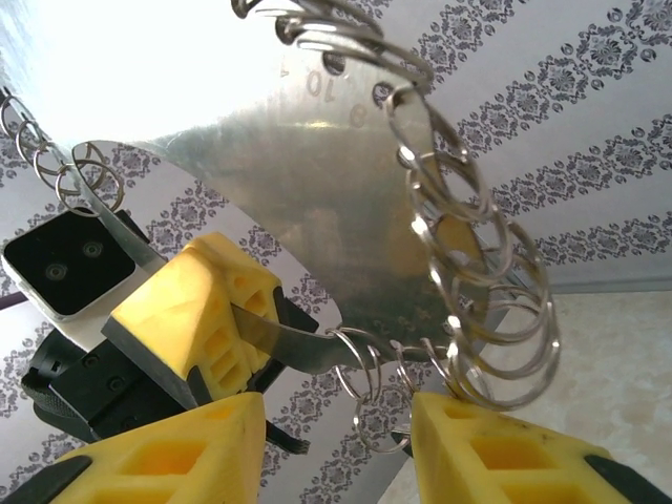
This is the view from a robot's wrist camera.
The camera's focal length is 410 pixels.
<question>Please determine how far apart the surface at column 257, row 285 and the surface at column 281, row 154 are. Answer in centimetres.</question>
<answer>approximately 7.8 centimetres</answer>
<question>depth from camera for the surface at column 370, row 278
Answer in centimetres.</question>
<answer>approximately 8.9 centimetres</answer>
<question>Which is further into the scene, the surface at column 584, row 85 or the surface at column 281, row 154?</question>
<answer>the surface at column 584, row 85</answer>
